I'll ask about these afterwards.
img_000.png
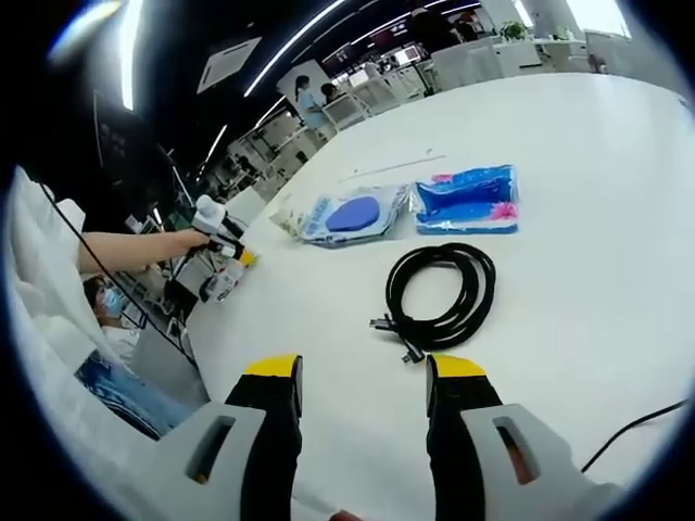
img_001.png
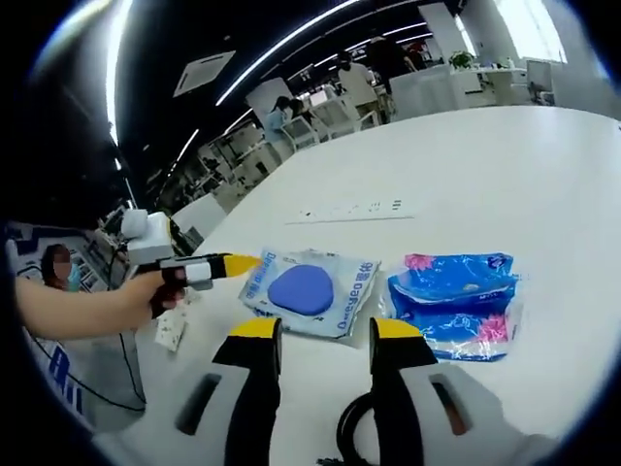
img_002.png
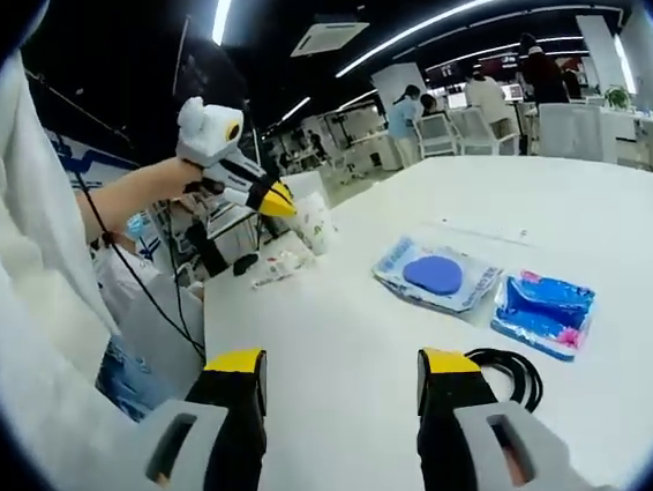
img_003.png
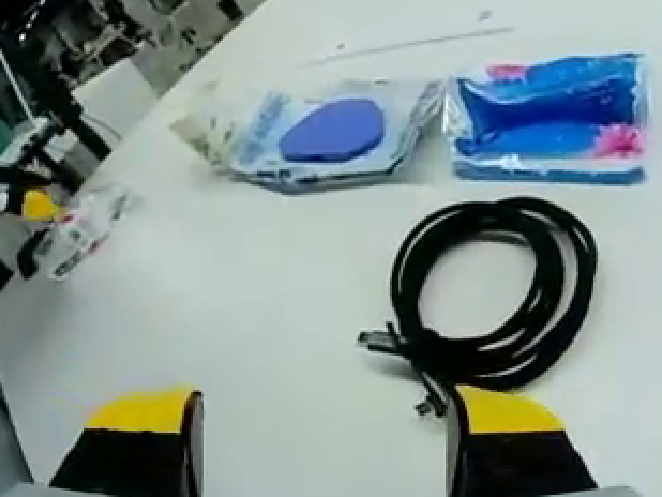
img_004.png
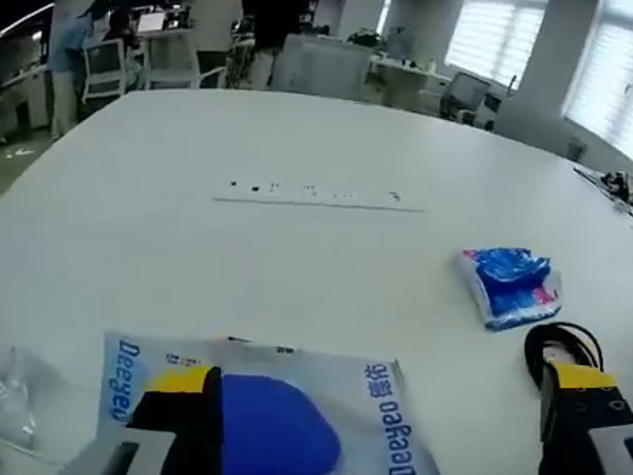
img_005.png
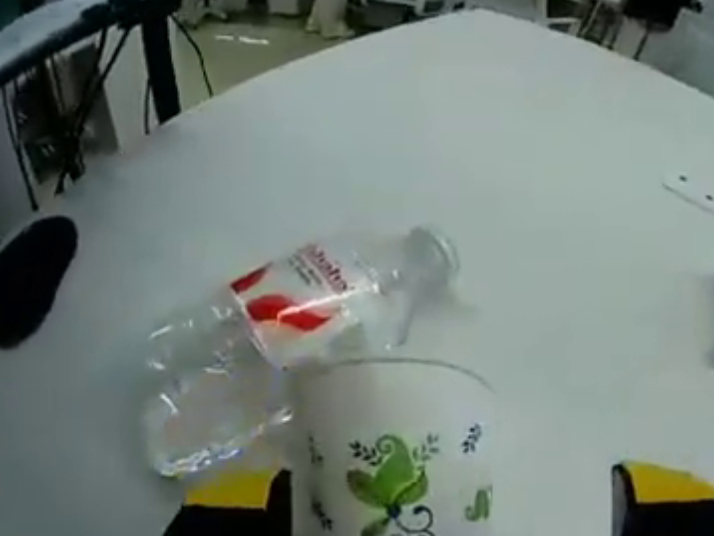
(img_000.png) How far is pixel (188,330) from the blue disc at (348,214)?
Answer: about 64.2 cm
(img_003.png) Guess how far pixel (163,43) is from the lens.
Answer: about 437.7 cm
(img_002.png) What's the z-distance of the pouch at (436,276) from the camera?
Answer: about 35.5 cm
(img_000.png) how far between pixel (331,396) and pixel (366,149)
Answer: about 64.3 cm
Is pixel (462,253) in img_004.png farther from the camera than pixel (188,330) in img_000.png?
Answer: nope
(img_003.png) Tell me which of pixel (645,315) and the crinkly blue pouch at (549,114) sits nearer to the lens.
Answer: pixel (645,315)
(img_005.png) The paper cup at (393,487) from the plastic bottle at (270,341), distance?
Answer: about 6.8 cm
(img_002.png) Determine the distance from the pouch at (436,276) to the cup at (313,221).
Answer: about 21.0 cm
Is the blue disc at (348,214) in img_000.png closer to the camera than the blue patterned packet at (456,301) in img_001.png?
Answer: nope
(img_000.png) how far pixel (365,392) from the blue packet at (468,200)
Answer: about 23.8 cm
